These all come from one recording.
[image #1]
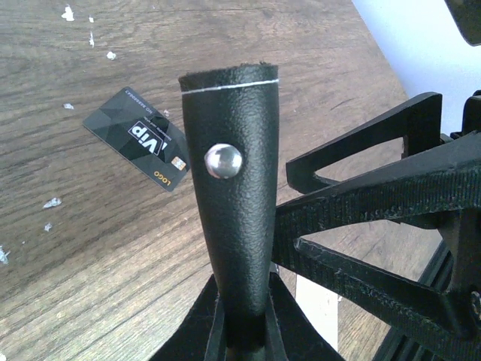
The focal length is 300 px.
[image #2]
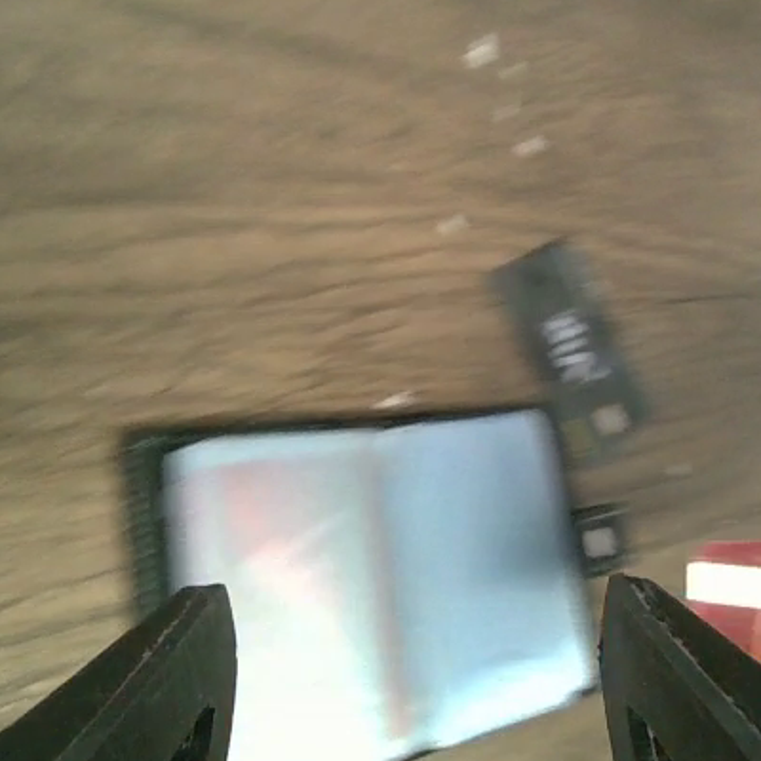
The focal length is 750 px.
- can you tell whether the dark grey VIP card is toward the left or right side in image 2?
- right
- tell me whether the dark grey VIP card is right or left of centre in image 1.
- left
